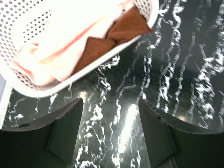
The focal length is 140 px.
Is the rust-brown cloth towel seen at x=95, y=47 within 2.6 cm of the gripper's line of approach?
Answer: no
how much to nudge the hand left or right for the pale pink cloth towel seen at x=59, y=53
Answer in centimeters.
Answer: left by 11.6 cm
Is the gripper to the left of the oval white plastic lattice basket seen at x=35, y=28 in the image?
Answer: no
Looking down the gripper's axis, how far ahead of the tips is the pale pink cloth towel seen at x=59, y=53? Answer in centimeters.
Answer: 16.7 cm
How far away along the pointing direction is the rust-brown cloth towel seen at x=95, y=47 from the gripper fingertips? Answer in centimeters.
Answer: 16.2 cm
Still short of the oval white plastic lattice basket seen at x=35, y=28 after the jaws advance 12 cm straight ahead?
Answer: yes
